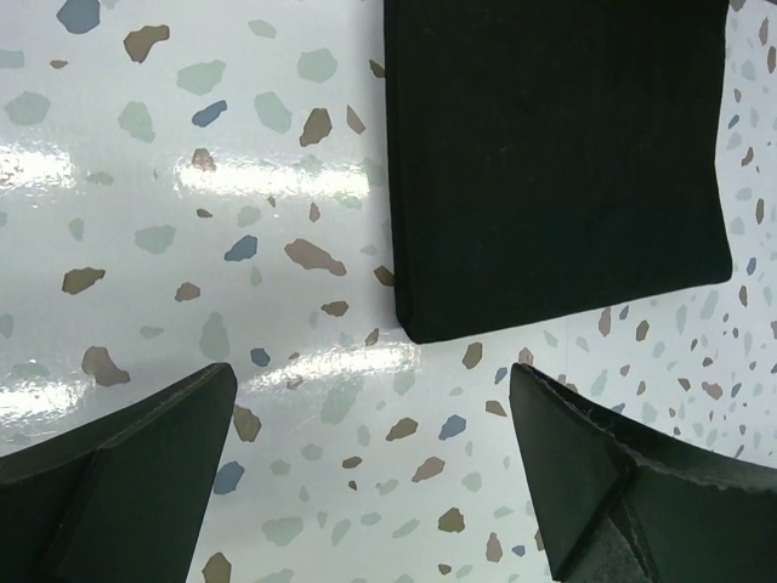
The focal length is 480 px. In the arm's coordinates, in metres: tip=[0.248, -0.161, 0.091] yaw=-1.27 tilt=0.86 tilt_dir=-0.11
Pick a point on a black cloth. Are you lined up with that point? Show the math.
Black cloth: at (554, 122)
Where the gripper would land, going straight down: (301, 335)
Error right in the picture ≈ 0.143 m
Error up in the picture ≈ 0.115 m
Picture right, in the arm's axes = (cos(yaw), sin(yaw)) = (cos(-1.27), sin(-1.27)) = (0.296, -0.955)
Picture up, in the arm's axes = (-sin(yaw), cos(yaw)) = (0.955, 0.296)
Move = error right × picture right + error up × picture up = 0.143 × (0.296, -0.955) + 0.115 × (0.955, 0.296) = (0.152, -0.103) m
New position = tip + move = (0.248, -0.161) + (0.152, -0.103) = (0.400, -0.264) m
Distance to move = √(0.152² + (-0.103)²) = 0.184 m
Lined up (within 0.02 m)? 0.184 ≥ 0.02, so no
